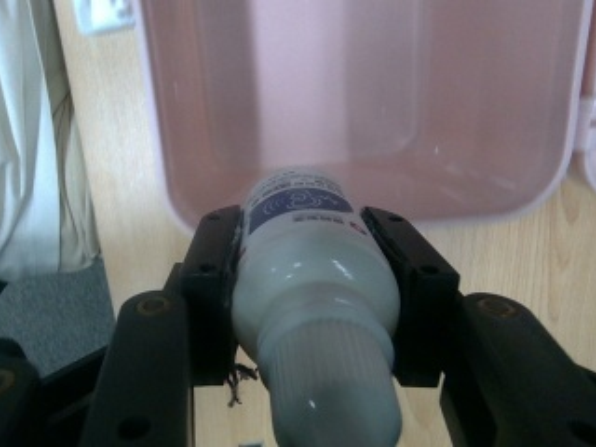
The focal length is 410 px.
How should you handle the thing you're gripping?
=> Hold it firmly around its body without squeezing too hard, and keep it upright in case its cap is loose.
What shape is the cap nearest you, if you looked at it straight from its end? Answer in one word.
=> Round
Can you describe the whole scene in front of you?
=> Your black gripper is holding a whitish bottle with a ribbed cap and a blue and white label. Beyond it, a pink plastic container sits on a pale wood-grain table. At the left, there's some light-coloured fabric and a patch of grey floor.
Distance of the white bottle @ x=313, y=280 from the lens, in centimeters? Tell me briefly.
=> The depth at the white bottle @ x=313, y=280 is 7.1 cm.
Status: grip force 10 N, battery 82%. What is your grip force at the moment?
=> Your grip force is 10 N.
